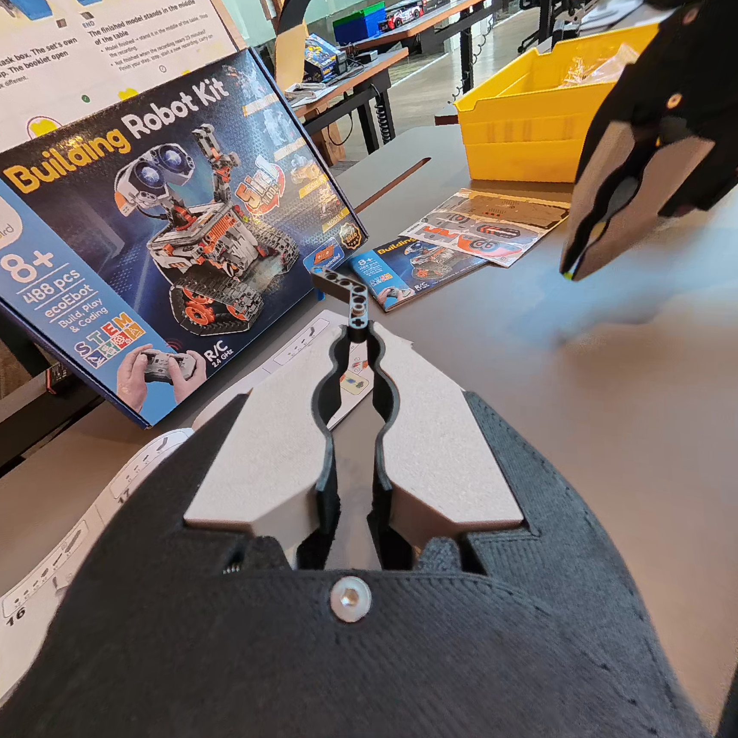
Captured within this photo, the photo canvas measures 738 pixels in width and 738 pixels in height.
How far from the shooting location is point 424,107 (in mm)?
3495

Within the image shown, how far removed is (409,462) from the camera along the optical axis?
0.076m

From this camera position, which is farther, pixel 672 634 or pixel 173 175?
pixel 173 175

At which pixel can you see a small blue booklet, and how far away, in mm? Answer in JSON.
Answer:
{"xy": [412, 274], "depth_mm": 387}

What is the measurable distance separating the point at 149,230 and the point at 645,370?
405 mm

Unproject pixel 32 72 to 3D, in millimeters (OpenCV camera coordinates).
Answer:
(-305, -269, 297)

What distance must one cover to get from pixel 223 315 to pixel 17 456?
28.7 centimetres

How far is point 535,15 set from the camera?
460.8 cm

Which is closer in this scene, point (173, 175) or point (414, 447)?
point (414, 447)

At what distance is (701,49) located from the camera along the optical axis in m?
0.192

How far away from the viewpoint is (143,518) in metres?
0.065

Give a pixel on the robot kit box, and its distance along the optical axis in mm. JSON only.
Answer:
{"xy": [127, 222], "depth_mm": 286}

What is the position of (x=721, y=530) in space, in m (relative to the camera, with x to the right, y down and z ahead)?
(0.173, 0.079, 0.177)

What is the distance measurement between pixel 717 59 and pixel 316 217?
1.039 feet

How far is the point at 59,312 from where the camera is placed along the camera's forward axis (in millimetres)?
266

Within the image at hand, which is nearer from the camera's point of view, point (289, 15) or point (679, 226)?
point (679, 226)

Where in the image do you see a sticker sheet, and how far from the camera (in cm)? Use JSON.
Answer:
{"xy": [484, 227], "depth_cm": 41.1}

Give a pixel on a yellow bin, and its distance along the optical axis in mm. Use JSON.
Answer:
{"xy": [528, 125], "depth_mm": 405}

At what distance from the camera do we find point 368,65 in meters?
1.853

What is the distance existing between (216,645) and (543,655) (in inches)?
1.68

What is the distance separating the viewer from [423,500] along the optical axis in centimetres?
6.9

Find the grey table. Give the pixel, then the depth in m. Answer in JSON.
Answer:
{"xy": [573, 392], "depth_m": 0.246}
